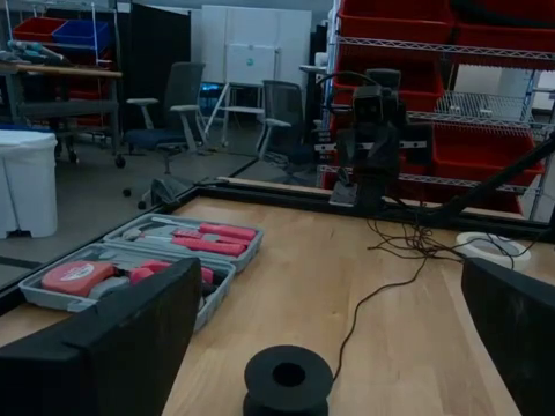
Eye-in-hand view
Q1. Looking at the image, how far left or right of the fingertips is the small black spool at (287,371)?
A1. Left: 2.5 cm

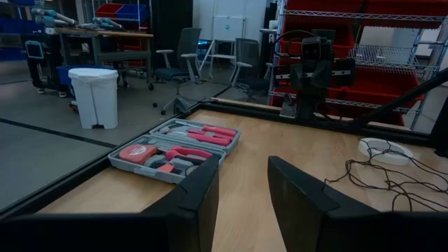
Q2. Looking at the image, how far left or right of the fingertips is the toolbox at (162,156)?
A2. Left: 13.6 cm

